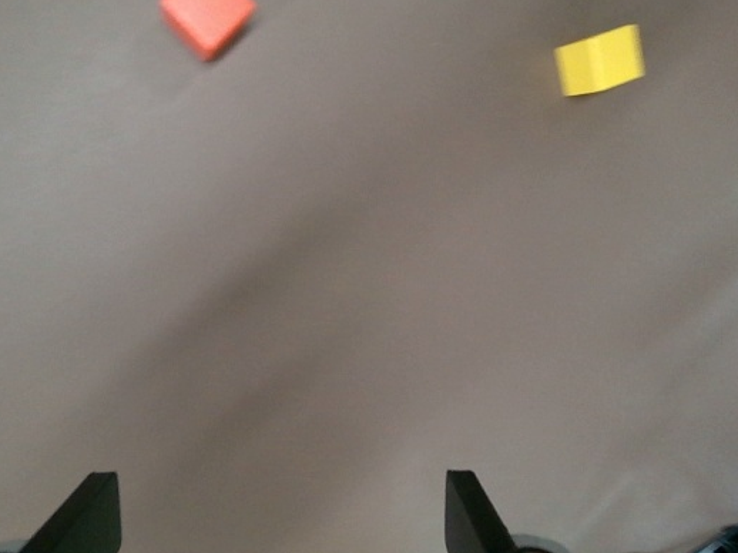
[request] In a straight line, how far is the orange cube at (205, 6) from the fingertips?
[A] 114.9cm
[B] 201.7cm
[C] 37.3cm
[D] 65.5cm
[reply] C
